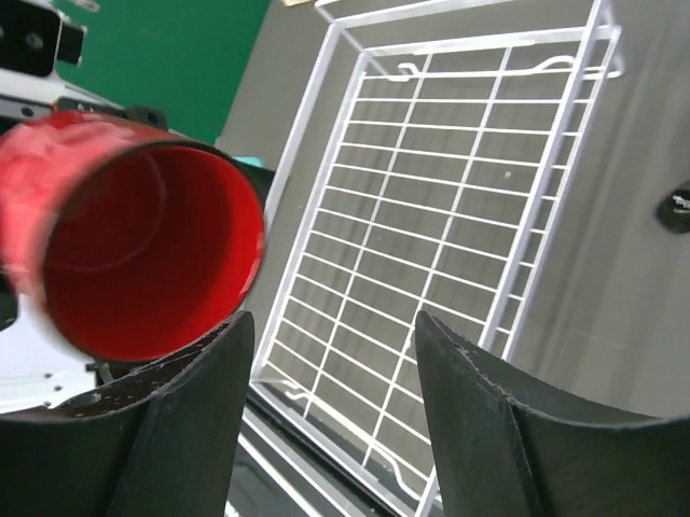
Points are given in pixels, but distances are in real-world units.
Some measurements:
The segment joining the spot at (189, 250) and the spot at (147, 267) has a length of 1 inch.
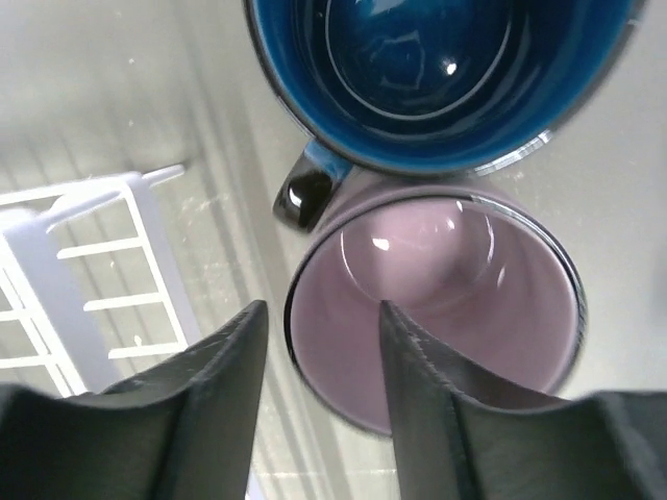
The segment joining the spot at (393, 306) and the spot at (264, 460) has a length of 8 inches.
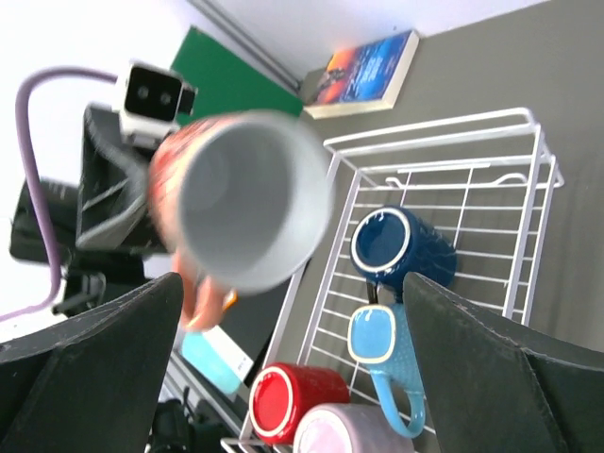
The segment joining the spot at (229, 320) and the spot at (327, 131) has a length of 17 inches.
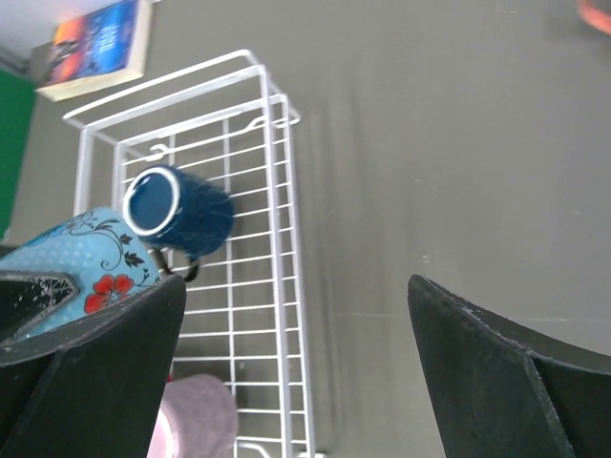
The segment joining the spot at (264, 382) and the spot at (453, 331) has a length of 14 inches.
